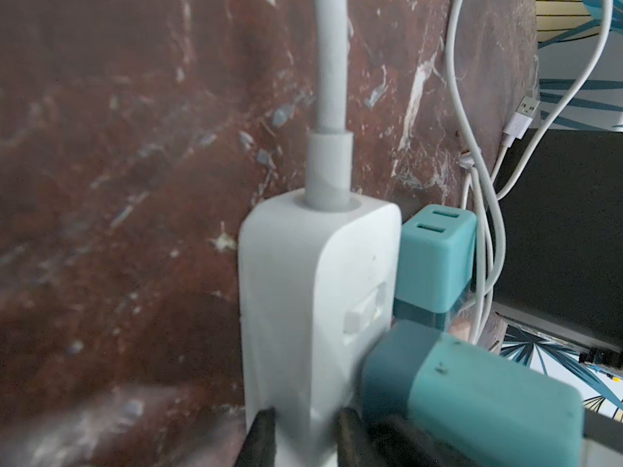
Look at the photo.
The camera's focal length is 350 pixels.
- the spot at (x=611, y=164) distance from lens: 25.9 cm.
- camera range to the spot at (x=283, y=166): 9.3 cm.
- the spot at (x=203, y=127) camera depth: 7.2 cm.
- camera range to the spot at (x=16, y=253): 5.2 cm.
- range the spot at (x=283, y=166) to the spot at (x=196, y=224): 2.9 cm.
